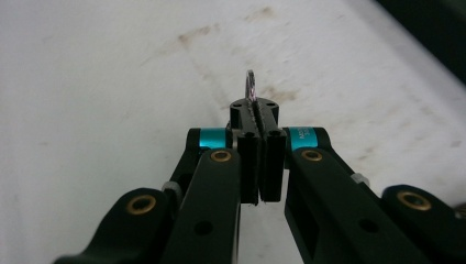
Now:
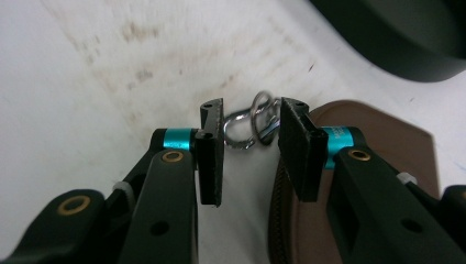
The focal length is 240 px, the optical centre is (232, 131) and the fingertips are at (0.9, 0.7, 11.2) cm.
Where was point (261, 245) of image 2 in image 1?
out of view
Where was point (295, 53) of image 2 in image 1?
[435, 125]
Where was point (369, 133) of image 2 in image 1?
out of view
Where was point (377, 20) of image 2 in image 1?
out of view
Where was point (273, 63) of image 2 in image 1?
[412, 135]
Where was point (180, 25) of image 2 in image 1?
[316, 90]
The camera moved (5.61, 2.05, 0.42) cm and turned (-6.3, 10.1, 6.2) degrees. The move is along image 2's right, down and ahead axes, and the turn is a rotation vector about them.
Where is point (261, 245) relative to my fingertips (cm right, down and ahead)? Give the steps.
Match in image 1: out of view, so can't triangulate
Depth ≈ 11.8 cm
Right of the camera = (x - centre x) · depth / focal length = (261 - 232) · 11.8 / 240 = 1.4 cm
Down from the camera = (y - centre y) · depth / focal length = (245 - 131) · 11.8 / 240 = 5.6 cm
From the fingertips = (right, down, depth) - fingertips = (1.4, 5.6, 11.8) - (0.9, 0.7, 11.2) = (0.5, 4.9, 0.6) cm
Between the fingers? no
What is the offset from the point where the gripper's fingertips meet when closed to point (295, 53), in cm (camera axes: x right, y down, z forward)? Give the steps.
Match in image 1: (435, 125)
Lens distortion: small
Without the rotation = (435, 125) rotated by (6.3, -10.1, -6.2) degrees = (370, 83)
Shift in x = 370 - 295 = 75 px
Pixels from centre = 370 - 232 = 138 px
Depth = (focal length · move right - pixels from centre · move ahead) / shift = (240 · 5.61 - 138 · 0.42) / 75 = (1346.4 - 57.96) / 75 = 1288.44 / 75 = 17.2 cm
Right of the camera = (x - centre x) · depth / focal length = (295 - 232) · 17.2 / 240 = 4.5 cm
Down from the camera = (y - centre y) · depth / focal length = (53 - 131) · 17.2 / 240 = -5.6 cm
From the fingertips = (right, down, depth) - fingertips = (4.5, -5.6, 17.2) - (0.9, 0.7, 11.2) = (3.6, -6.3, 6.0) cm
Between the fingers? no
